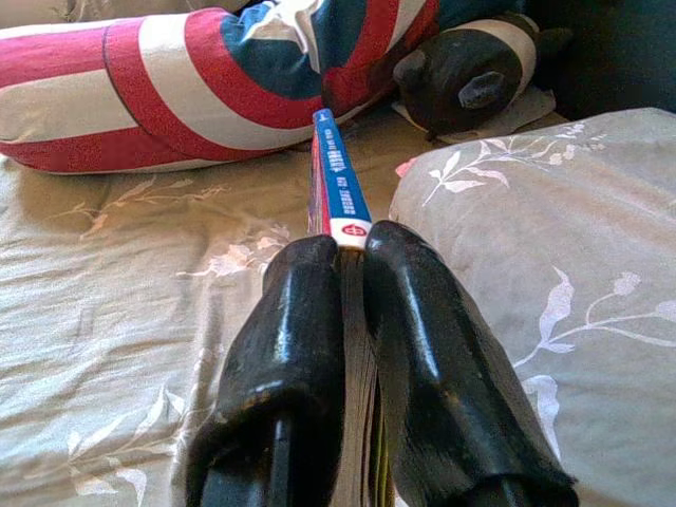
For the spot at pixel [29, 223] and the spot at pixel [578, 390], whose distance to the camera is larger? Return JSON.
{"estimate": "spot at pixel [29, 223]"}
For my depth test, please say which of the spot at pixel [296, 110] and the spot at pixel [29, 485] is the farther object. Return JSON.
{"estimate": "spot at pixel [296, 110]"}
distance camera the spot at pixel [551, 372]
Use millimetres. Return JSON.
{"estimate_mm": 322}
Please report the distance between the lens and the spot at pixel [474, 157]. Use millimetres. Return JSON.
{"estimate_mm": 488}
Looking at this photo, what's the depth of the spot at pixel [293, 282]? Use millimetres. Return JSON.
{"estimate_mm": 69}
